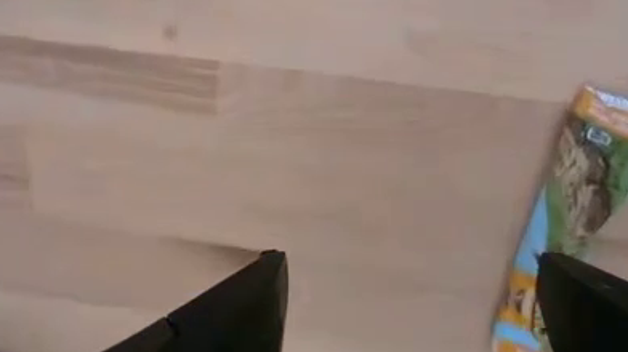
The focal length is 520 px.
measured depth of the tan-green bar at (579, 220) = 240 mm
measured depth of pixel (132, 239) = 294 mm
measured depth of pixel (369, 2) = 244 mm
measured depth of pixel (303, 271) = 281 mm
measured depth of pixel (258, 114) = 266 mm
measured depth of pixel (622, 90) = 232 mm
